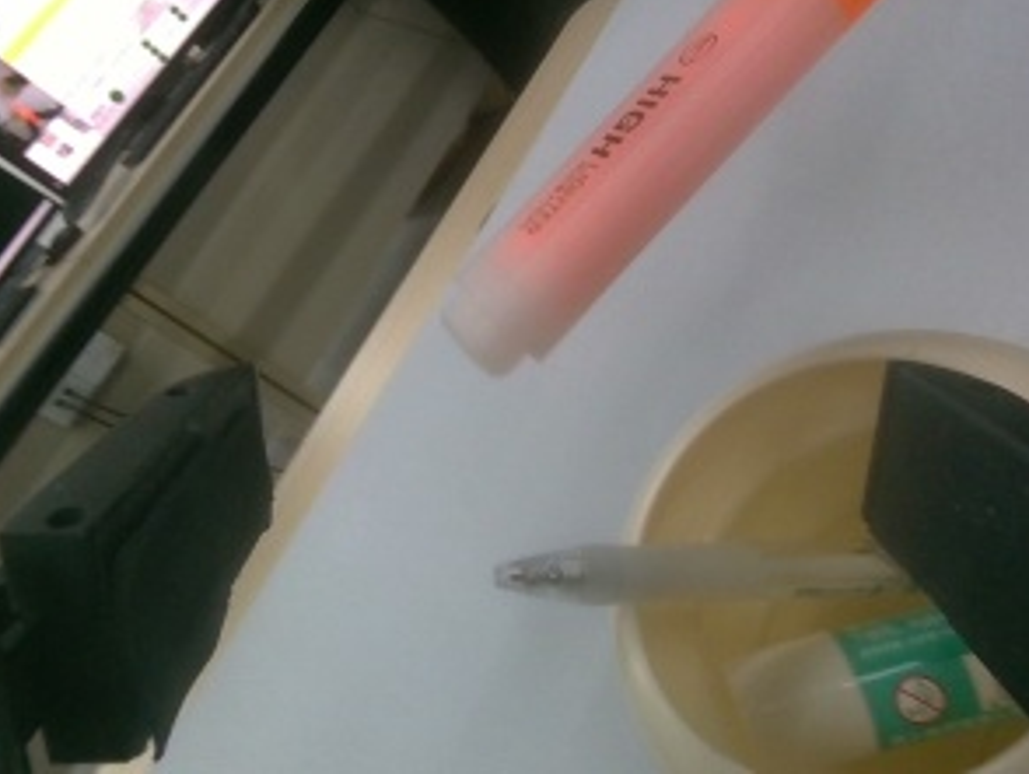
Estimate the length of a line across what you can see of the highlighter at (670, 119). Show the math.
True span ≈ 1.9 cm
Edge pixels: (639, 90), (718, 164)
Span in the image = √((718 - 639)² + (164 - 90)²) = 108 px
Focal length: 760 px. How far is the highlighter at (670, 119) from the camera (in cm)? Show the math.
Distance from the camera = focal length · true span / span in the image = 760 · 1.9 / 108 = 13.4 cm
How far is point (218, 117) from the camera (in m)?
1.136
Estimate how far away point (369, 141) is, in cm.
163.7
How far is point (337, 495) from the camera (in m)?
0.442
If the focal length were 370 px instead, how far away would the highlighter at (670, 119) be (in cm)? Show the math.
Distance from the camera = focal length · true span / span in the image = 370 · 1.9 / 108 = 6.5 cm
